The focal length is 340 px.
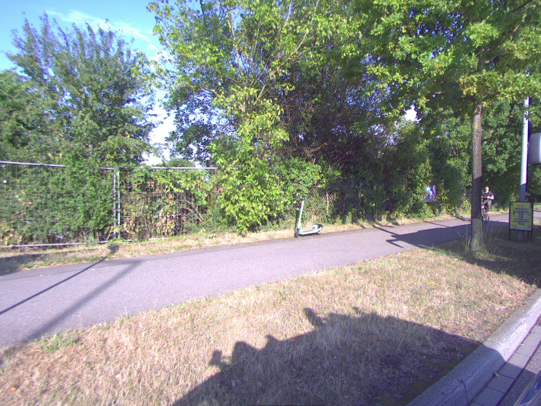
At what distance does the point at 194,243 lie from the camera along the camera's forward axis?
7808 mm

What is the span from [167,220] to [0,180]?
12.8 feet

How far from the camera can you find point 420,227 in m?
13.0

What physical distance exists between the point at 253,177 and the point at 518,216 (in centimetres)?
852

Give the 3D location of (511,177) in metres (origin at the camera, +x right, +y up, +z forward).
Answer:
(20.73, 2.11, 27.82)

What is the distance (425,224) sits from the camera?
1422cm

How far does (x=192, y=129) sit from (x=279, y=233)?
4.07 metres

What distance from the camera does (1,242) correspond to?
24.9 feet

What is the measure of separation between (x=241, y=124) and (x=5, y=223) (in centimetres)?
551

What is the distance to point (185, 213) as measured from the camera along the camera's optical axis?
10190 millimetres

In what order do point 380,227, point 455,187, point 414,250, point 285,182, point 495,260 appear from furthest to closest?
point 455,187 → point 380,227 → point 285,182 → point 414,250 → point 495,260

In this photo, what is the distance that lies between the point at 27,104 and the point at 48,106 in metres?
2.65

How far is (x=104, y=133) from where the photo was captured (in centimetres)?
870

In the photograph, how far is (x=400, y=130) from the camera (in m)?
12.3

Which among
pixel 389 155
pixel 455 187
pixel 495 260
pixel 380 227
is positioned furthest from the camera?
pixel 455 187

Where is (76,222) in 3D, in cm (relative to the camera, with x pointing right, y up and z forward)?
(-455, -44, 816)

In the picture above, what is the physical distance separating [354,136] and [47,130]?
1033 cm

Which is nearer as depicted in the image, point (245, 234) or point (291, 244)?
point (291, 244)

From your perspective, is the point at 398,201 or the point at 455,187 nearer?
the point at 398,201

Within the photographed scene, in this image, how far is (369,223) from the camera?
41.9ft

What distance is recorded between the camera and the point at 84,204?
26.1 ft

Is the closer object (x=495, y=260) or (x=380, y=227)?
(x=495, y=260)

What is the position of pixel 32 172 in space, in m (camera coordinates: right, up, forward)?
(-5.51, 0.68, 8.07)
